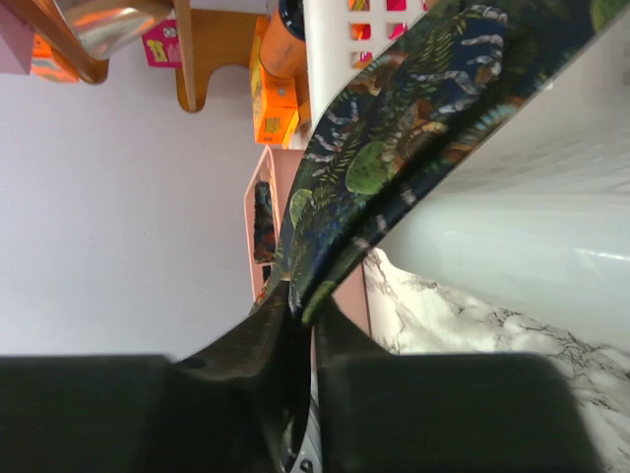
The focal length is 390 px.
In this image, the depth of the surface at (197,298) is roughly 69.9 cm.
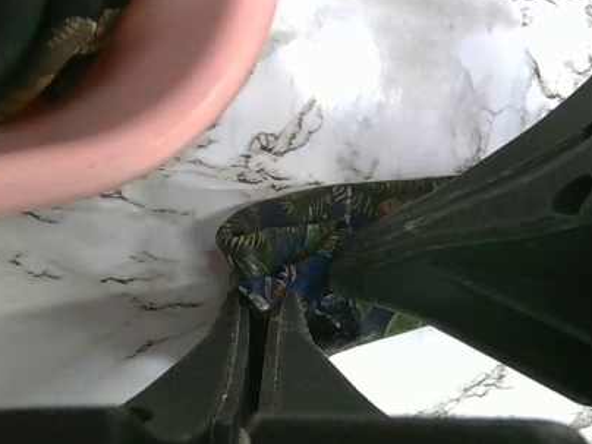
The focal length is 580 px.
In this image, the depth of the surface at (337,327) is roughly 17.1 cm.
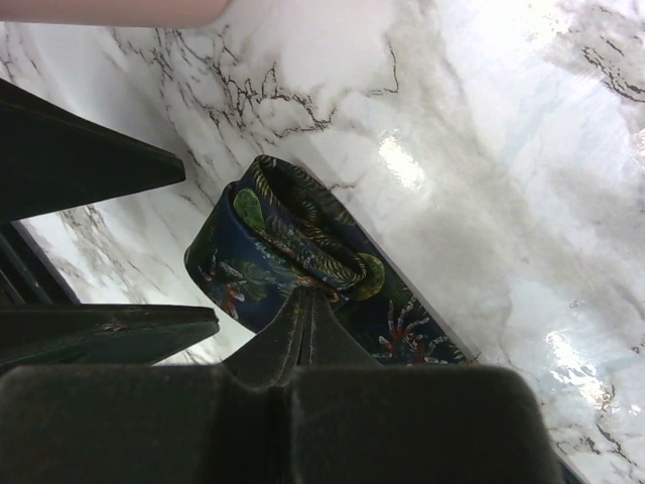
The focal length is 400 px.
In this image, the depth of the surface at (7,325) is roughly 9.0 cm.
